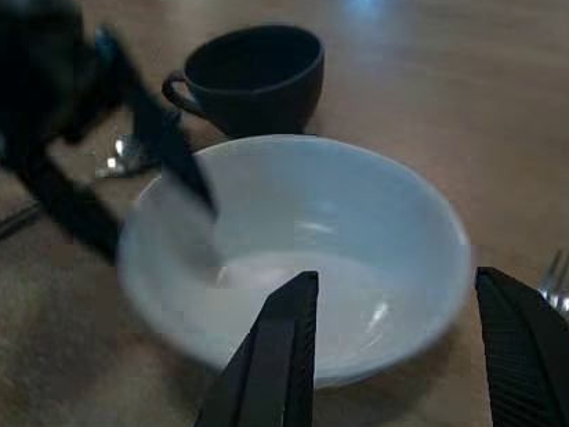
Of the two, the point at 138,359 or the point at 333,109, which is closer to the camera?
the point at 138,359

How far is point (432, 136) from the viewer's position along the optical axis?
0.367 meters

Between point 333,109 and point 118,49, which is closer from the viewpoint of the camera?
point 118,49

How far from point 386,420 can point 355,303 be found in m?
0.059

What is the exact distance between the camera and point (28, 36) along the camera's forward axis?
220mm

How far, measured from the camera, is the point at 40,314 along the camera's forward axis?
0.980 ft

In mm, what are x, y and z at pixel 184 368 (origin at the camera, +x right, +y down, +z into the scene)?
(-45, 70, 260)

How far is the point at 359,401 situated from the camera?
0.761ft

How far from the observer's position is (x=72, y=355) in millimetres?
276

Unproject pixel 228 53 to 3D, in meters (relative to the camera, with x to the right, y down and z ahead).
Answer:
(-0.034, -0.102, 0.362)

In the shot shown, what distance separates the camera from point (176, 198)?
0.284m

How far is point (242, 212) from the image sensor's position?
0.294 meters

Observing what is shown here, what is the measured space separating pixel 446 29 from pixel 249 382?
0.464 meters

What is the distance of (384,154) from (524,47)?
0.571ft

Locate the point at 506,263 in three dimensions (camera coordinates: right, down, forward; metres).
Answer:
(0.111, 0.025, 0.272)

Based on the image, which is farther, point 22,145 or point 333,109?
point 333,109

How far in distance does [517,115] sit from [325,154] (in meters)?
0.162

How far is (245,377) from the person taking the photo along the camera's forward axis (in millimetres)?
76

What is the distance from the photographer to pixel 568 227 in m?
0.284

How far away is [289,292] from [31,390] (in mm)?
218

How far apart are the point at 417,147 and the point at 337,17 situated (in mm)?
221
